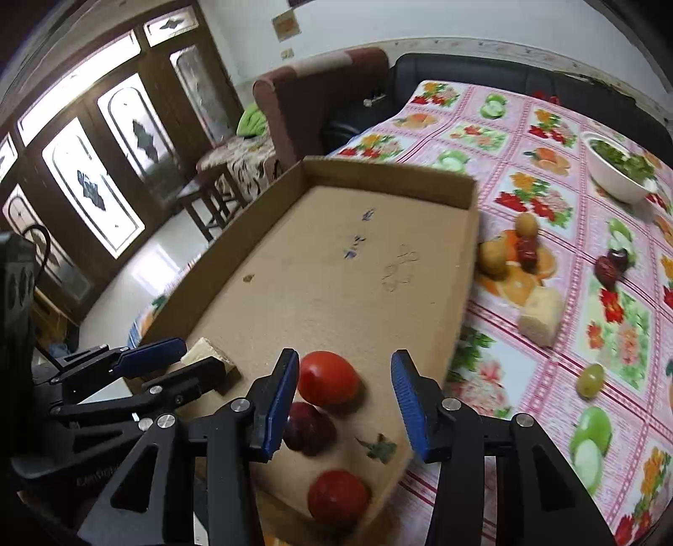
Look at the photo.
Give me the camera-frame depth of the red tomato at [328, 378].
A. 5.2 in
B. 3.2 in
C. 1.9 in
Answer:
A
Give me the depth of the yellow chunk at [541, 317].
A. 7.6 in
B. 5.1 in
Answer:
B
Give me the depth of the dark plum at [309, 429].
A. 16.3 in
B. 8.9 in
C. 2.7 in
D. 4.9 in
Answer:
D
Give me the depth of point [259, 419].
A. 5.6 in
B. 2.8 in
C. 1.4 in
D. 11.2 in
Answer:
B
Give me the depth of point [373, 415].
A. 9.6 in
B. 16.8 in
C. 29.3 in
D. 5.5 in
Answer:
D
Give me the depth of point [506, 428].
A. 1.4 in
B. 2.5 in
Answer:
B
